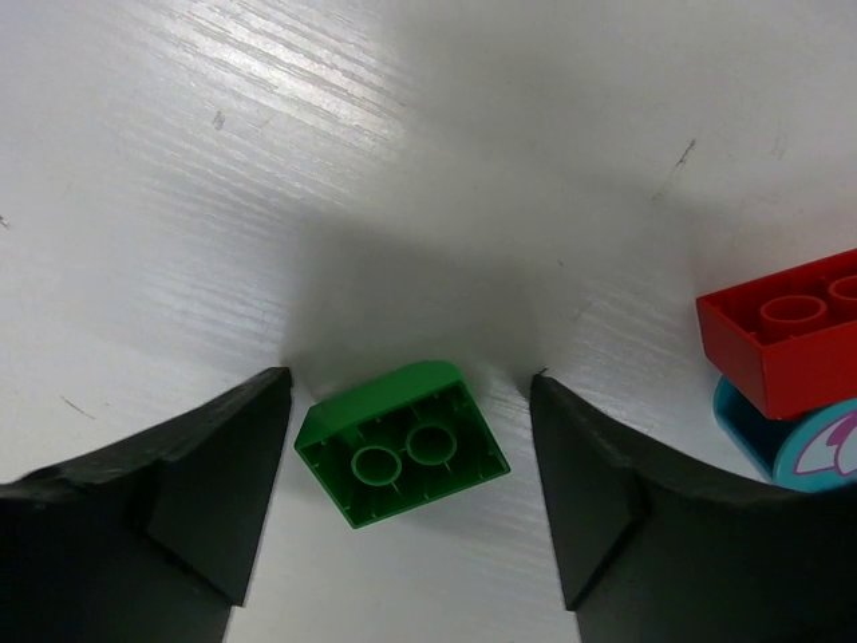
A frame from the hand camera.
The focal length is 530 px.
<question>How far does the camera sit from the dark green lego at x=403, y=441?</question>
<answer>13.9 centimetres</answer>
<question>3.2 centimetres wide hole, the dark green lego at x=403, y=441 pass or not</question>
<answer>no</answer>
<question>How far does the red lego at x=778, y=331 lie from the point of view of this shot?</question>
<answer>12.3 centimetres</answer>
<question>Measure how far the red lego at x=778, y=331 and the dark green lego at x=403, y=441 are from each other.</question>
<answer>9.5 centimetres</answer>
